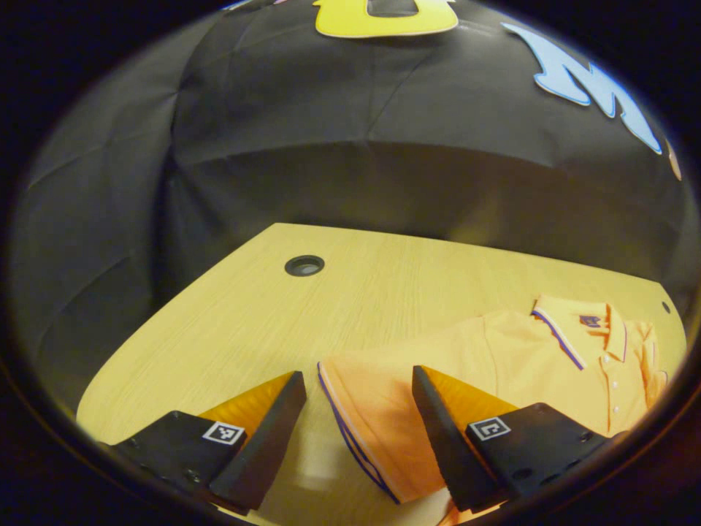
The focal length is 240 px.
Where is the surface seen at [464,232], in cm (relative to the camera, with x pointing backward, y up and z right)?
(-38.0, 6.3, 20.2)

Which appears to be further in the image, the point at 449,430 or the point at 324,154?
the point at 324,154

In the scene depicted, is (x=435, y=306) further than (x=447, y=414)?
Yes

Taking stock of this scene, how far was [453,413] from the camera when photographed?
0.079 m

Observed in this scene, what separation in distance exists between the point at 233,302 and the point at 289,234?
21.2 cm

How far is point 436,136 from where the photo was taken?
0.999 feet

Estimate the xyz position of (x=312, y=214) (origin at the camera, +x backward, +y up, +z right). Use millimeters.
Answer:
(-462, 112, -77)

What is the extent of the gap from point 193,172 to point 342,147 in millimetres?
450

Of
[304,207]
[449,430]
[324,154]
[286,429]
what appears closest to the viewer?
[449,430]

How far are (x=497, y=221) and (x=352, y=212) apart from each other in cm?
26.8

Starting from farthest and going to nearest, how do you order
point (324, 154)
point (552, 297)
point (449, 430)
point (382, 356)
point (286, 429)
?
1. point (324, 154)
2. point (552, 297)
3. point (382, 356)
4. point (286, 429)
5. point (449, 430)

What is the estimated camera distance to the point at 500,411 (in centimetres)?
7.0

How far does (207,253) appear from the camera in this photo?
2.086 feet

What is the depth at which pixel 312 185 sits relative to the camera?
0.426 m

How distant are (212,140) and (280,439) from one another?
65.5 cm

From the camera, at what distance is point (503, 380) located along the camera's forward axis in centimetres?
14.4

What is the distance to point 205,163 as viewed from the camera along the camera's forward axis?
47.3cm

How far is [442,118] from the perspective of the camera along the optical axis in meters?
0.284

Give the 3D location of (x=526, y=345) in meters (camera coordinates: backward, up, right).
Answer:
(-0.174, -0.094, 0.178)

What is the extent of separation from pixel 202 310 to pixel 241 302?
5.0 centimetres

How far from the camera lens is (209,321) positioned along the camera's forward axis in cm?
21.2

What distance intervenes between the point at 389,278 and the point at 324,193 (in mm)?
241

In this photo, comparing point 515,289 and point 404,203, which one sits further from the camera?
point 404,203
